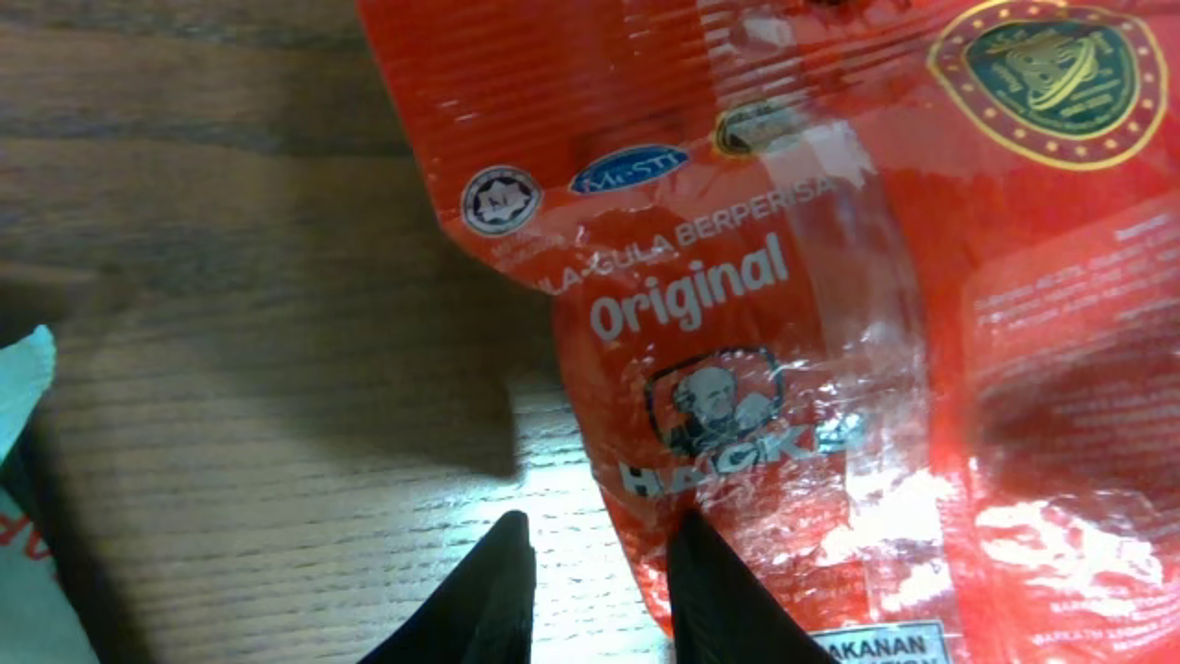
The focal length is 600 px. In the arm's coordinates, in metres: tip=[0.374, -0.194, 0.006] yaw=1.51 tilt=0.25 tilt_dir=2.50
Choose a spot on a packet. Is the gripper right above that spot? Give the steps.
Packet: pixel (830, 200)
Where the gripper would land: (578, 498)
Error right in the picture ≈ 0.027 m
Error up in the picture ≈ 0.054 m
Picture right, in the arm's axes = (cos(yaw), sin(yaw)) = (cos(1.51), sin(1.51)) = (0.061, 0.998)
Picture up, in the arm's axes = (-sin(yaw), cos(yaw)) = (-0.998, 0.061)
Move = error right × picture right + error up × picture up = 0.027 × (0.061, 0.998) + 0.054 × (-0.998, 0.061) = (-0.052, 0.030) m
New position = tip + move = (0.374, -0.194) + (-0.052, 0.030) = (0.322, -0.164) m
Length of the move = √((-0.052)² + 0.030²) = 0.060 m
Lined up (within 0.02 m)? 0.060 ≥ 0.02, so no
